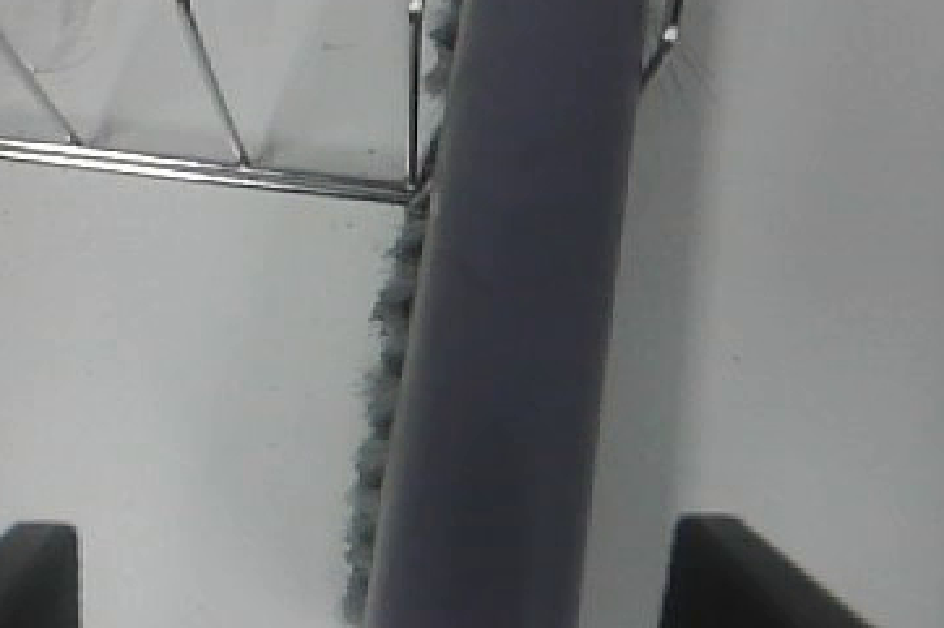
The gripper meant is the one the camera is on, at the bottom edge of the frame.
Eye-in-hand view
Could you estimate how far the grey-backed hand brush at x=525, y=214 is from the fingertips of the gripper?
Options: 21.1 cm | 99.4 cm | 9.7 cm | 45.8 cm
9.7 cm
